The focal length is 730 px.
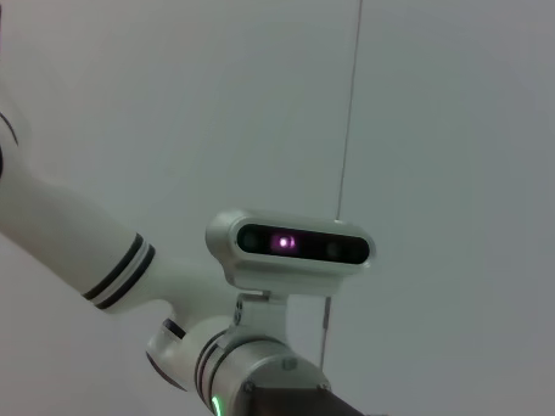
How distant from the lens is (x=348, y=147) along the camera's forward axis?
793 millimetres

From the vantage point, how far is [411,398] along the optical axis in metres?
0.813

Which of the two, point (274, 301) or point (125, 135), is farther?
point (125, 135)

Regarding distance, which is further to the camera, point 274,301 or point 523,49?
point 523,49

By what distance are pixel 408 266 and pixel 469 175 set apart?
119 millimetres

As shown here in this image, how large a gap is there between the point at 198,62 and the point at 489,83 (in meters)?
0.310

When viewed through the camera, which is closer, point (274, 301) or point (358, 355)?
point (274, 301)

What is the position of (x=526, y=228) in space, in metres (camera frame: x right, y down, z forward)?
(0.274, 0.022, 0.802)

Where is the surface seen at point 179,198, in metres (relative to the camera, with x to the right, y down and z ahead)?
(-0.106, -0.010, 0.803)

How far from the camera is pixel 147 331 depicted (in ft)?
2.672

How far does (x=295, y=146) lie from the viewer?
2.604ft

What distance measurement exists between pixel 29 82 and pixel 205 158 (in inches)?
7.75

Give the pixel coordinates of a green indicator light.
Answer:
(216, 406)

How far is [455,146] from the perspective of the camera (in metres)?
0.794

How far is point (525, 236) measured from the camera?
80.3 cm

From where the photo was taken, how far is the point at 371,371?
81.1cm

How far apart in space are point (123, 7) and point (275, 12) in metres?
0.157

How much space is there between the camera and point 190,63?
2.588 feet
